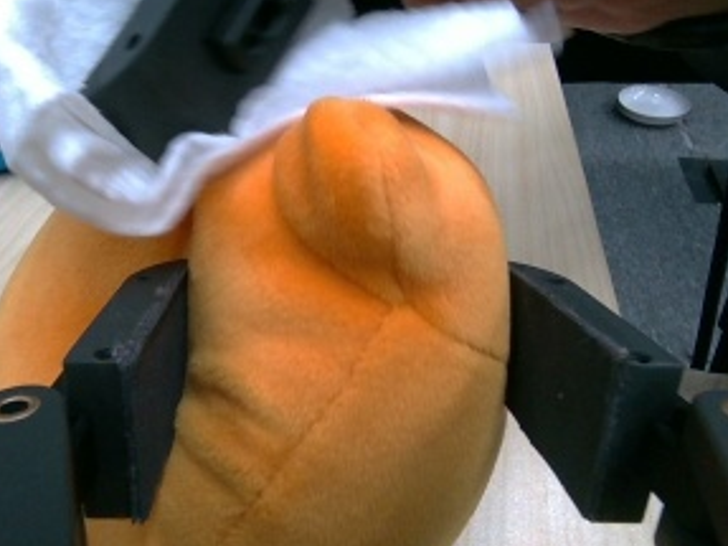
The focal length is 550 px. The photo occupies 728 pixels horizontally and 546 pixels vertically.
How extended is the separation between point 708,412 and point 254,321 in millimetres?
57

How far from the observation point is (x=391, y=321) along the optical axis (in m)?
0.08

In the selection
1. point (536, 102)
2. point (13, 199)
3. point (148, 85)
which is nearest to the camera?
point (148, 85)

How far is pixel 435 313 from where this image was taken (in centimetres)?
8.1

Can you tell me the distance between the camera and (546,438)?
86 mm

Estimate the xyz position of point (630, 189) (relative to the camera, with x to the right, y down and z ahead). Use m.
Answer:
(0.580, -0.186, 1.292)

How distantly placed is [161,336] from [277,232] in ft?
0.07

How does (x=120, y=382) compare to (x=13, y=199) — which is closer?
(x=120, y=382)

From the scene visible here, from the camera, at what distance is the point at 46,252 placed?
0.311 ft

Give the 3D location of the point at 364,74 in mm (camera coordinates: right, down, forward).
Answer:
(0, -37, 103)

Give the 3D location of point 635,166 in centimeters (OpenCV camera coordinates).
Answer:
(61.8, -24.7, 135.0)

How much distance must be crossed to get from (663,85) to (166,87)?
170.0cm

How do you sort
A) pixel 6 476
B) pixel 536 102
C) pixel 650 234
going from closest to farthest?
pixel 6 476, pixel 536 102, pixel 650 234

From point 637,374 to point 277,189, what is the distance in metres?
0.05

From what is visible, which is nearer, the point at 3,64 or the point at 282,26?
the point at 3,64

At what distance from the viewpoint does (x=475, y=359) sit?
83 millimetres

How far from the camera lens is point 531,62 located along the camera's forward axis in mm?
363

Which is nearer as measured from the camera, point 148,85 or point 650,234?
point 148,85

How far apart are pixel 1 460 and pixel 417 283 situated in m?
0.06

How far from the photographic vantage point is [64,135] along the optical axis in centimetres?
6.6

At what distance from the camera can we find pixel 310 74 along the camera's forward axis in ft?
0.33

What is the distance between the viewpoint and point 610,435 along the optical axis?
0.07m
